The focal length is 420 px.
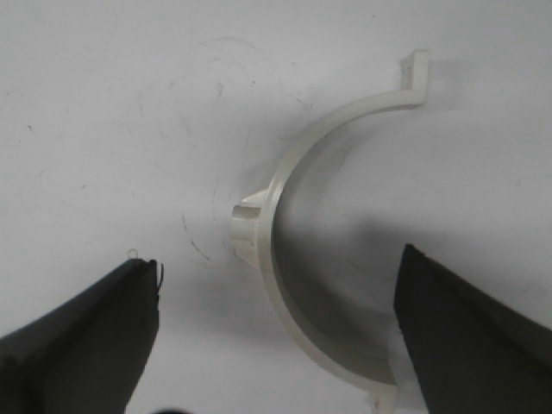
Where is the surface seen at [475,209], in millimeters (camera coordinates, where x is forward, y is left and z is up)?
(183, -85, -9)

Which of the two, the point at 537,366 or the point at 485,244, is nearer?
the point at 537,366

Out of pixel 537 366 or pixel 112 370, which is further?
pixel 112 370

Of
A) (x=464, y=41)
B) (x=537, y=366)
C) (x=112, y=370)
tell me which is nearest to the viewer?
(x=537, y=366)

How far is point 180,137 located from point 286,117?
48 millimetres

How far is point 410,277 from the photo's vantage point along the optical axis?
0.12 meters

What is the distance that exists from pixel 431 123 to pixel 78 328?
156mm

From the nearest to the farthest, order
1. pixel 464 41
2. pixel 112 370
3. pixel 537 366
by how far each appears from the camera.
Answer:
pixel 537 366 < pixel 112 370 < pixel 464 41

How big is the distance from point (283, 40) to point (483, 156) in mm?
99

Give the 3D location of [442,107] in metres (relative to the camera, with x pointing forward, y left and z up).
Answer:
(0.182, -0.071, 0.034)

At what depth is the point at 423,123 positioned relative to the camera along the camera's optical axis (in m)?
0.18

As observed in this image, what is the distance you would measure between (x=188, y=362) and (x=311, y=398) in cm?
5.8

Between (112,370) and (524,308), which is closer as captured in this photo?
(112,370)

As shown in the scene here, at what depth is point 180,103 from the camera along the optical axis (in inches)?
7.42

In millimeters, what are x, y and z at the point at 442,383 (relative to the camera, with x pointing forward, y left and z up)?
(94, -36, -43)

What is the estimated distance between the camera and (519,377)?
2.71 inches

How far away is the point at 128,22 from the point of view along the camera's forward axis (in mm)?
188

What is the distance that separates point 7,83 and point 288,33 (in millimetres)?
129

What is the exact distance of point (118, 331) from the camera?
9.1 centimetres

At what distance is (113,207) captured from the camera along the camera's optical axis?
7.60 inches

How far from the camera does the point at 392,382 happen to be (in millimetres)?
177

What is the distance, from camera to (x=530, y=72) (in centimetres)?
17.9

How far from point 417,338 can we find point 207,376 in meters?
0.12
